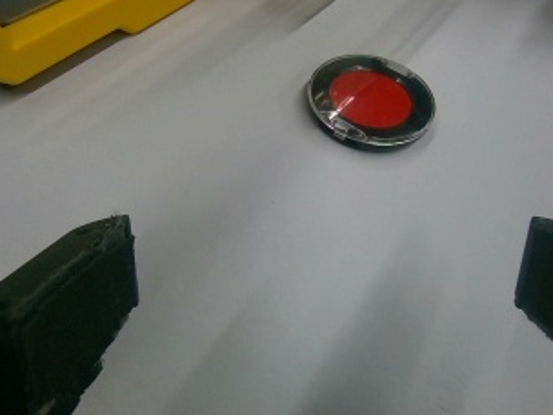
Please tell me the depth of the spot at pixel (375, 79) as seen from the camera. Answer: 20 centimeters
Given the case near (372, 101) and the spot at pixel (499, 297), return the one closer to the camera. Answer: the spot at pixel (499, 297)
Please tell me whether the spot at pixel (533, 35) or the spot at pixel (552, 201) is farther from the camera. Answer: the spot at pixel (533, 35)
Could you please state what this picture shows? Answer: The picture shows a round, clear-lidded item with a red centre and a dark rim on a pale surface, with dark gripper jaws at the lower edges and part of a yellow object in the upper left corner.
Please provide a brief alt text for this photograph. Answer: A round compact with a red centre lies on a pale surface in view of a gripper.
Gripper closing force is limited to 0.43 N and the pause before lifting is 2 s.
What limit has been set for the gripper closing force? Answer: 0.43 N
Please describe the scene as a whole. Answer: The view looks down on a smooth, pale grey surface marked by soft shadows and reflections. A round, dark-rimmed item with a red centre and a transparent lid rests towards the upper right, while part of a yellow object enters from the upper left. Two dark gripper jaws are visible at the left and right edges.
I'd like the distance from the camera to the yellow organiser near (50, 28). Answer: 18 centimeters
